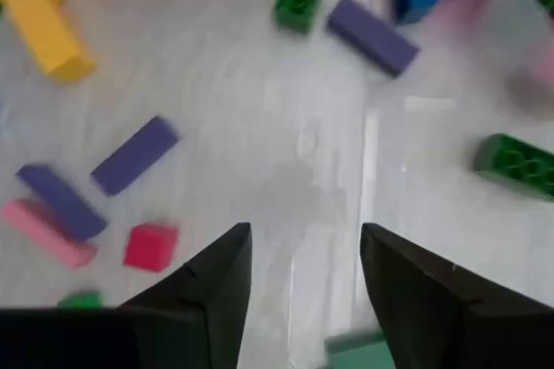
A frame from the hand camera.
Sweeping your eyes right to left across the picture, which one do you see second, the small red block at pixel [153, 239] or the purple bar at pixel [354, 24]? Answer: the small red block
Is the horizontal gap from the green block at pixel [511, 162] to the right edge bigger than half the image width? Answer: no
The green block at pixel [511, 162] sits toward which compass direction, east or west, if this photo was taken with the camera level and looking south? Answer: west
To shift the view from the purple bar at pixel [354, 24] toward the small red block at pixel [153, 239], should the camera pan left or right? Answer: left
The pink bar at pixel [26, 214] would vanish from the frame earliest under a pan in which direction, right or left? Answer: right
Trimming the image from the top edge downward, which of the purple bar at pixel [354, 24] or the small red block at pixel [153, 239] stays visible longer? Answer: the small red block
